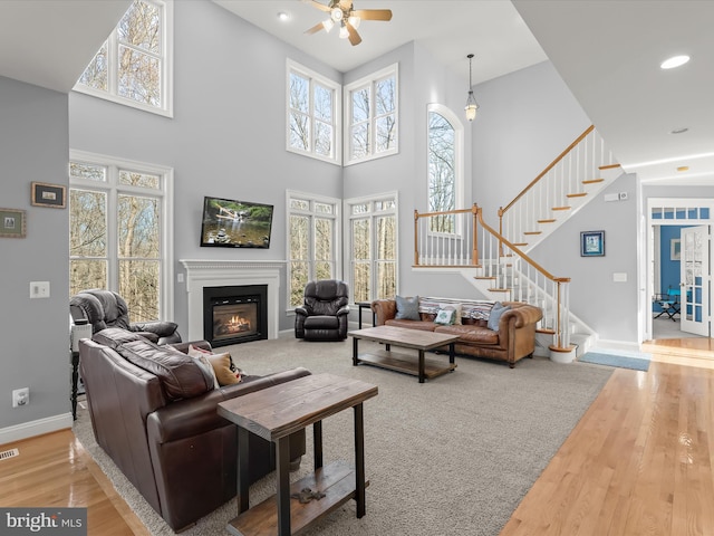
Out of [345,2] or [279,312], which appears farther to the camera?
[279,312]

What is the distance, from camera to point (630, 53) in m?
2.60

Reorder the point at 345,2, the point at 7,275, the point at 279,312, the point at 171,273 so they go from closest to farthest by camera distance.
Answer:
the point at 7,275 → the point at 345,2 → the point at 171,273 → the point at 279,312

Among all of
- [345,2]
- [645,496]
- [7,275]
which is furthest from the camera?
[345,2]

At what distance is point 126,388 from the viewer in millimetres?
1977

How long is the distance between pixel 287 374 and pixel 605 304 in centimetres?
597

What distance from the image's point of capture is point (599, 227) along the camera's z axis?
6230 mm

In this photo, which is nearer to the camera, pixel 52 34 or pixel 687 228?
pixel 52 34

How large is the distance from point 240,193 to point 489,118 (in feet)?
18.8

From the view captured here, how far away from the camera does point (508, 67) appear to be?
25.9ft

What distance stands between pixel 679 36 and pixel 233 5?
20.5 feet

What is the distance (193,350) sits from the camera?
2785 mm

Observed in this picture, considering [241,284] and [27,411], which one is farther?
[241,284]

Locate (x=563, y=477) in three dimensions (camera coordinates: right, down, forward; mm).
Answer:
(1320, 1334, 2377)

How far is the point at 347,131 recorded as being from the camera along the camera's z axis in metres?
8.30

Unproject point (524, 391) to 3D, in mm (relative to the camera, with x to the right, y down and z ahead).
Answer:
(1804, 1324, 4004)

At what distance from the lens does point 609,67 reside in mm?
2803

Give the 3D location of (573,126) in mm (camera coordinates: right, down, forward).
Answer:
(4157, -2704, 7141)

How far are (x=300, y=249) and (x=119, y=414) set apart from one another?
18.4 feet

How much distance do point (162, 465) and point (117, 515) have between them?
61 centimetres

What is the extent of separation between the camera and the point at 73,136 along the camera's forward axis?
15.5ft

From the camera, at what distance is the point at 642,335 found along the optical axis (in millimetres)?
6051

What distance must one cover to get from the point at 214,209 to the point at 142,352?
426cm
